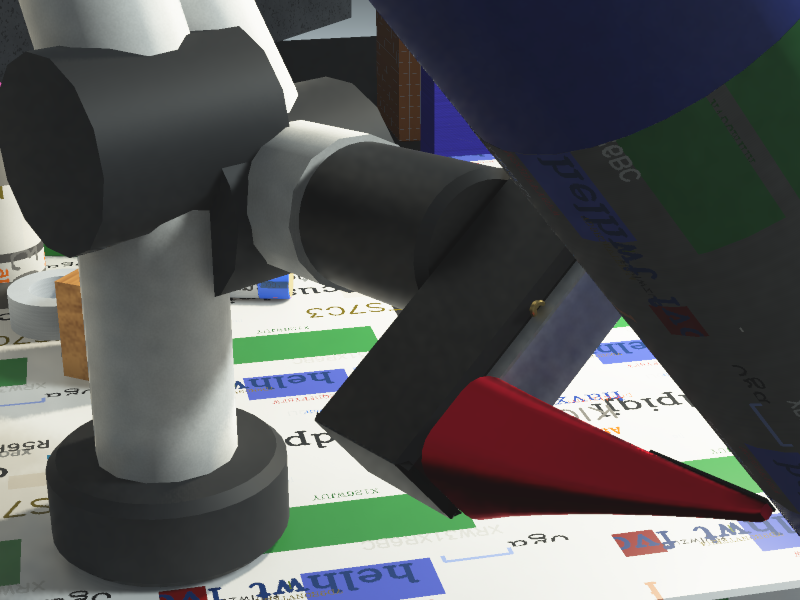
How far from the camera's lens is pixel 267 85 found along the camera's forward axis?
500 mm

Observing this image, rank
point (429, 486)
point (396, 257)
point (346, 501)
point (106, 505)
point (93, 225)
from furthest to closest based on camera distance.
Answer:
point (346, 501), point (106, 505), point (93, 225), point (396, 257), point (429, 486)

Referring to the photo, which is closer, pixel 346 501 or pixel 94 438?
pixel 94 438

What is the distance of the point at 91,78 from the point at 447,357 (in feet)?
0.541

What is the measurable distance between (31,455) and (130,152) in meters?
0.209

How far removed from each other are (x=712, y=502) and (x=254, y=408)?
38.1 cm

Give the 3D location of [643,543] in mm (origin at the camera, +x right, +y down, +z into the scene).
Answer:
(94, 94, 555)

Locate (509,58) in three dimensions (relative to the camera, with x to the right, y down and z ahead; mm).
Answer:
(16, -36, 214)

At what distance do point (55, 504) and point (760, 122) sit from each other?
37.9 cm

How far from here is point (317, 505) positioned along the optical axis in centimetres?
58.3

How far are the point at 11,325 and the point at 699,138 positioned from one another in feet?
1.930

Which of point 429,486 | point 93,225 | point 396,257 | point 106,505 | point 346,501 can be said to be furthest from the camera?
point 346,501

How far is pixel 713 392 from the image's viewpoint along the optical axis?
0.879ft

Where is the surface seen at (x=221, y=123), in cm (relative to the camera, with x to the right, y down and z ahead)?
(-6.1, -6.0, 48.7)

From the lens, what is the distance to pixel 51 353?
0.722 m

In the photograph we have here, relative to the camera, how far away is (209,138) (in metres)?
0.484

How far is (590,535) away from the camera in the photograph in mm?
561

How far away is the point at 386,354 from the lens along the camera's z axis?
1.304 feet

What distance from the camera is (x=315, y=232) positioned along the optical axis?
0.461m

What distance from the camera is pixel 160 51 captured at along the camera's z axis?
1.593 feet

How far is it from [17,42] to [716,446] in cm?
383.0

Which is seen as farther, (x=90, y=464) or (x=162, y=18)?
(x=90, y=464)

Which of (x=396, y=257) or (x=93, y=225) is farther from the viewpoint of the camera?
(x=93, y=225)
